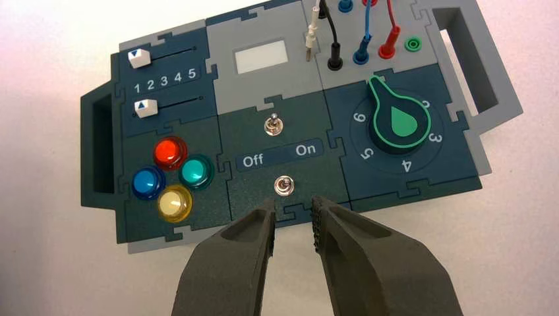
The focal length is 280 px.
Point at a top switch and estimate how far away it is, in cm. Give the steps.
Location: (138, 55)
Edges: (129, 61), (149, 54)
Span in the image = √((149 − 129)² + (61 − 54)²) = 21 px
True span ≈ 2.2 cm
Distance from the camera = focal length × true span / span in the image = 280 × 2.2 / 21 = 29.3 cm
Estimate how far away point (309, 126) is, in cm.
25.5
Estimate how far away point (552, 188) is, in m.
0.289
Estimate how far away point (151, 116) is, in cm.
28.6
